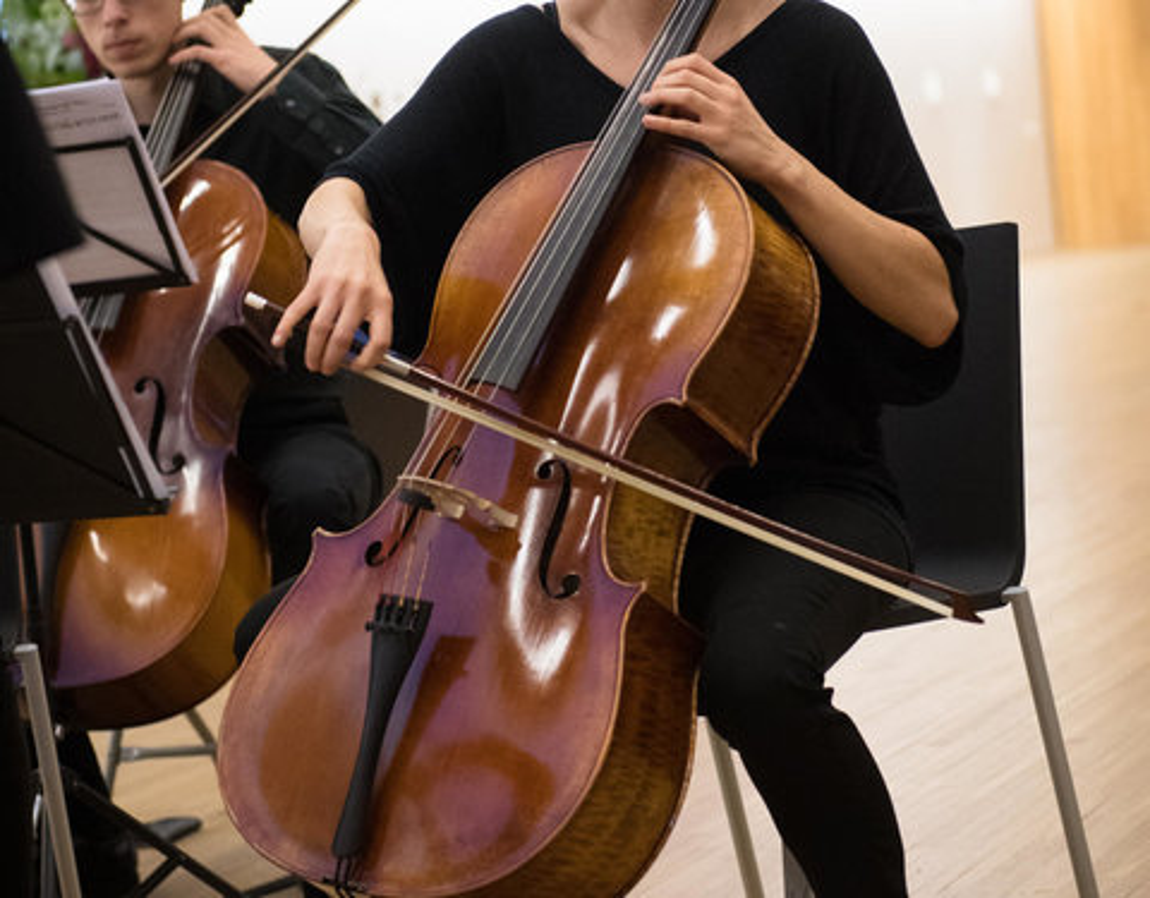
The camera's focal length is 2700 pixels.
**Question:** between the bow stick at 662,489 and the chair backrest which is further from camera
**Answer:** The chair backrest.

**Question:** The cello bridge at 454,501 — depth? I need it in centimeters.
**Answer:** About 248 cm.

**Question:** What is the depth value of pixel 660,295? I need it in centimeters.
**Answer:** About 257 cm.

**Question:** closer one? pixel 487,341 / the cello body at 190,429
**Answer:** Pixel 487,341.

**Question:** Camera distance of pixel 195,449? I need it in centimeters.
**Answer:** About 306 cm.

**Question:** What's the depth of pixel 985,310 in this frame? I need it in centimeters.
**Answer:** About 299 cm.

